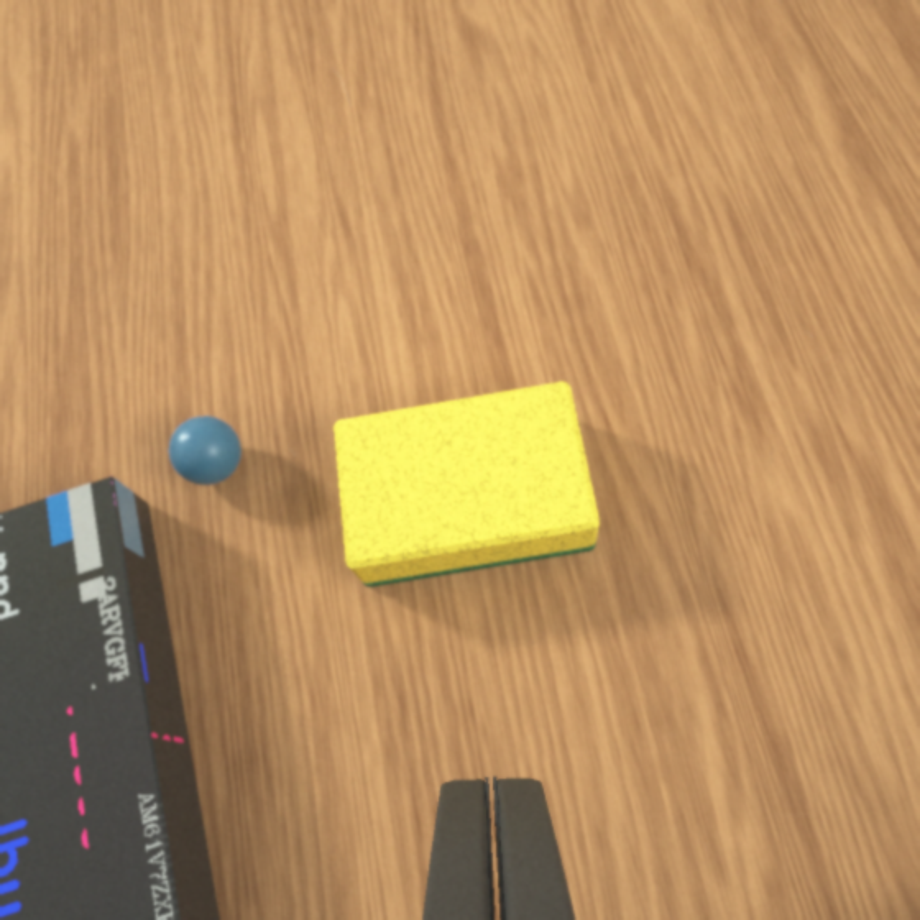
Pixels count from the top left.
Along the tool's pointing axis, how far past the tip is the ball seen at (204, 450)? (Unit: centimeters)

About 19.4 centimeters

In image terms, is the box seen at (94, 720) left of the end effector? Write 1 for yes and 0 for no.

1

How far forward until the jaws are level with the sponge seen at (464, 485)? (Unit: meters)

About 0.170 meters

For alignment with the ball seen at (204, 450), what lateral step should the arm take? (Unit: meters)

0.102 meters to the left

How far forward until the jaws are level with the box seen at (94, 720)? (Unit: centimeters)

About 12.8 centimeters

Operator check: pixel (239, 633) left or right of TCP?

Left

